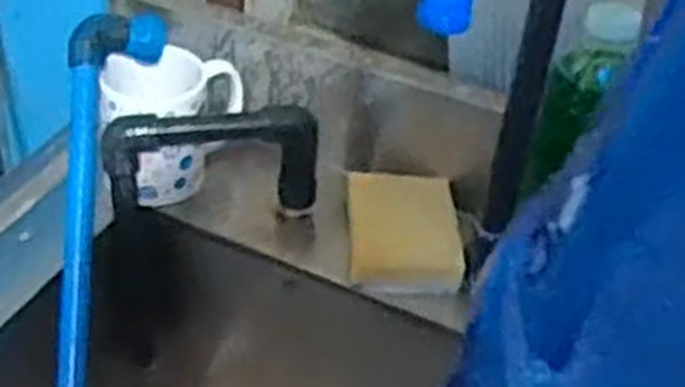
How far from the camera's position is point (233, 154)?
2.952 ft

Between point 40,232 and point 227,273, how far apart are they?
0.474 ft

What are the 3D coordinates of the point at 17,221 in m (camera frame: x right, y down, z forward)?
(-0.240, 0.021, 0.782)

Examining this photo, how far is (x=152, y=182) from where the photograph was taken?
2.635 ft

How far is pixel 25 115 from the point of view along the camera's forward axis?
102.3cm

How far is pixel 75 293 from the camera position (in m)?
0.741

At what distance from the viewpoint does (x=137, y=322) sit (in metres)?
0.861

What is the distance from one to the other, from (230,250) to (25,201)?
0.159m

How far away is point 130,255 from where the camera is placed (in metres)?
0.813

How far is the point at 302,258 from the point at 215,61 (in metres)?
0.163

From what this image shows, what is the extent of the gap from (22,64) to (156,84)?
27.1 centimetres

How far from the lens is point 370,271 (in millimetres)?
753

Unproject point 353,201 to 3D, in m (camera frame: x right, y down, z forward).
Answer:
(0.007, 0.006, 0.798)

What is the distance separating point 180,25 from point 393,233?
24.0 cm

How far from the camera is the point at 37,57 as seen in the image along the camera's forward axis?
0.992 m

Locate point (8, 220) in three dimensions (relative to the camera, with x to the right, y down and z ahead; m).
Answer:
(-0.247, 0.020, 0.783)

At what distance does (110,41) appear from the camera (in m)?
0.768
